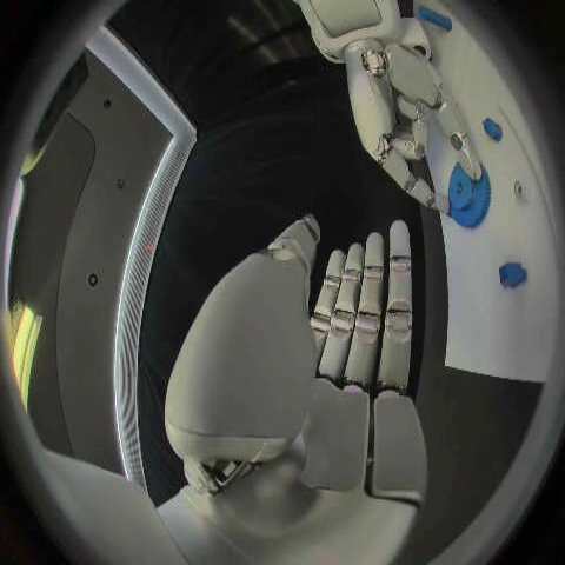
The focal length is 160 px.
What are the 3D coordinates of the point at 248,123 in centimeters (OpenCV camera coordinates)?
(-25.2, -90.2, 89.4)

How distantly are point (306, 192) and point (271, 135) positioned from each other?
42.6cm

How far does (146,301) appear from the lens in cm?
101.5

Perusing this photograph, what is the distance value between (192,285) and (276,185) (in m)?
0.601

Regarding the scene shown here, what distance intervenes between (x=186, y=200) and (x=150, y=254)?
501mm

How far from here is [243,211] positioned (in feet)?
2.391

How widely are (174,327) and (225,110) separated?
1494 millimetres

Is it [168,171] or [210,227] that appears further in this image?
[168,171]

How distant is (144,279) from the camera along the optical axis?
1013 millimetres

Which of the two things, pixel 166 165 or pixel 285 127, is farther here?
pixel 166 165

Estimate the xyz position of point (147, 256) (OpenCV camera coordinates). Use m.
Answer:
(-1.139, -0.179, 1.031)

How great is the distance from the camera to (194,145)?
3.904 ft

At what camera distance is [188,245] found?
86.4cm

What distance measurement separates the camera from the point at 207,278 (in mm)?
746

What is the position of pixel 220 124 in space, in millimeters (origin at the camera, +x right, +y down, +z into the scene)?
(-562, -1116, 1071)

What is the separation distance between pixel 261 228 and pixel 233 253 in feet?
0.528

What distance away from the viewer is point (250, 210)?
2.335 ft

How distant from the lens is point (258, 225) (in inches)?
26.49

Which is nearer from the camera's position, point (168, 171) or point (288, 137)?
point (288, 137)

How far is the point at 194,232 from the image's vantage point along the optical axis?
0.862 metres

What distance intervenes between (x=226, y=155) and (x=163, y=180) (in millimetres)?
723
